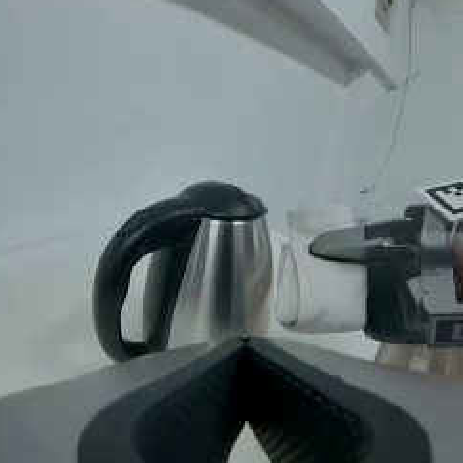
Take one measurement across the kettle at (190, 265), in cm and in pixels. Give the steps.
Actual span ≈ 16.9 cm
Edges: (94, 284), (271, 251)
Span in pixels = √((271 − 94)² + (284 − 251)²) = 180 px
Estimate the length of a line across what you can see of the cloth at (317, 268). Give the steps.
Actual span ≈ 8.0 cm
Edges: (280, 268), (364, 268)
Span in pixels = 364 − 280 = 84 px
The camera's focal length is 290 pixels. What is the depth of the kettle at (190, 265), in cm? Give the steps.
Distance from the camera = focal length × actual span / span in pixels = 290 × 16.9 / 180 = 27.2 cm
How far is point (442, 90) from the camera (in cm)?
165.3
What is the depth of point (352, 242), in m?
0.264
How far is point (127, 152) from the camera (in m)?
0.611
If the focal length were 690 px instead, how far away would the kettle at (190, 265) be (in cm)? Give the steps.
Distance from the camera = focal length × actual span / span in pixels = 690 × 16.9 / 180 = 64.8 cm
